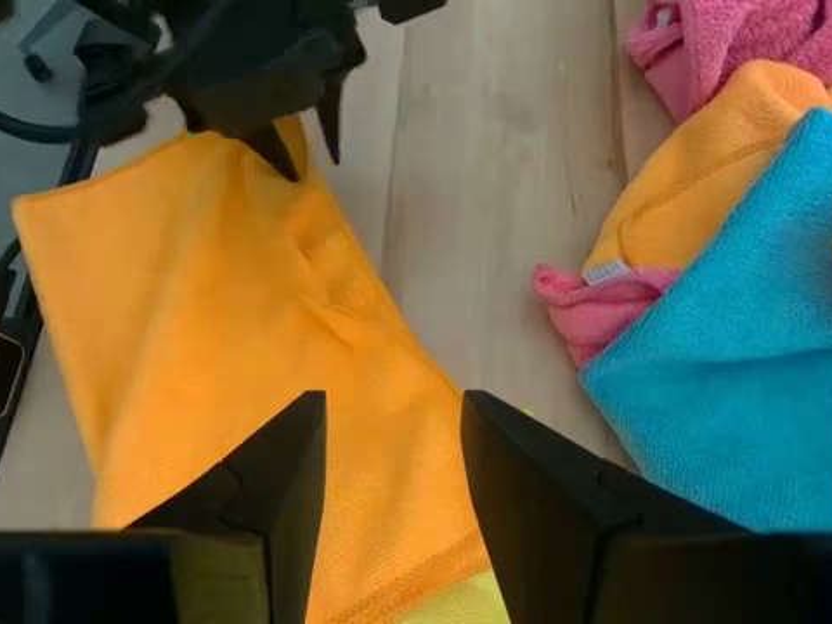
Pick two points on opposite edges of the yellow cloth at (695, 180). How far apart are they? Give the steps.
Real size ≈ 15.5 cm
Endpoints: (591, 267), (818, 79)
Size in the image = √((818 − 591)² + (267 − 79)²) = 295 px
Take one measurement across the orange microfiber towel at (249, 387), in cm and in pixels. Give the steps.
Real size ≈ 18.0 cm
Endpoints: (81, 432), (417, 344)
Size in the image = √((417 − 81)² + (432 − 344)²) = 347 px
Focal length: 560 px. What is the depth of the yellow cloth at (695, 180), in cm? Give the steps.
Depth = focal length × real size ÷ size in the image = 560 × 15.5 ÷ 295 = 29.4 cm
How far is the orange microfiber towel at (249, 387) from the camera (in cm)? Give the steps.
Depth = focal length × real size ÷ size in the image = 560 × 18.0 ÷ 347 = 29.0 cm
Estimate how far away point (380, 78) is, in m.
0.371
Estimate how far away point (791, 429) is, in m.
0.221
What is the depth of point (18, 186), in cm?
138.7
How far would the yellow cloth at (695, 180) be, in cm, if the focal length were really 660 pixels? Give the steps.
Depth = focal length × real size ÷ size in the image = 660 × 15.5 ÷ 295 = 34.7 cm
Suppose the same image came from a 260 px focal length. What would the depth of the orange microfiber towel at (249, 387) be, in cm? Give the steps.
Depth = focal length × real size ÷ size in the image = 260 × 18.0 ÷ 347 = 13.5 cm
